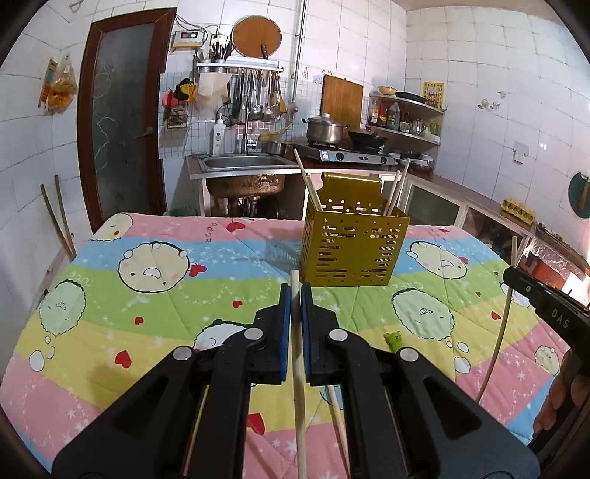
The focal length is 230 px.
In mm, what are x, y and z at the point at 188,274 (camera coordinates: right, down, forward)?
(-172, 65, 336)

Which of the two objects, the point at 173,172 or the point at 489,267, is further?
the point at 173,172

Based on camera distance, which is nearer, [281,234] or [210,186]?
[281,234]

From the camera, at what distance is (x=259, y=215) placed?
161.4 centimetres

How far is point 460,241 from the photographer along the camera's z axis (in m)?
0.526

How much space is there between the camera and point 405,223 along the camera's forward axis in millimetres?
320

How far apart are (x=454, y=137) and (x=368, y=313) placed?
6.994 ft

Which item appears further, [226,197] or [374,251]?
[226,197]

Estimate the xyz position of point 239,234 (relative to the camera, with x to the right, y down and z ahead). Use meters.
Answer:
(-0.114, -0.001, 0.462)

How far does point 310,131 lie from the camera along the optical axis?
1378 millimetres

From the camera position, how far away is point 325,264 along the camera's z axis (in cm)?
34.3

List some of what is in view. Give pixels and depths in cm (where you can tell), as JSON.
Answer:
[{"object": "wooden chopstick", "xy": [298, 369]}, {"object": "pot", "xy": [325, 131], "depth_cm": 133.5}, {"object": "green frog-topped utensil", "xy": [394, 338], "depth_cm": 25.9}, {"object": "sink", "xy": [243, 162]}, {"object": "quilt", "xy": [148, 295], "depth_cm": 27.9}, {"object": "yellow perforated utensil holder", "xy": [352, 251], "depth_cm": 33.3}]

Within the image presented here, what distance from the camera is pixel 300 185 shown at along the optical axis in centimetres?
127.6

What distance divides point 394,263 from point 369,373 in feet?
1.094

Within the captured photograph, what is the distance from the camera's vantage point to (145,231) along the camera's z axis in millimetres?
427

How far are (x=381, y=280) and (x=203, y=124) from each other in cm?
145.9

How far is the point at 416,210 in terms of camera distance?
159.7cm

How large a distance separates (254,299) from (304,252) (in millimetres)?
111
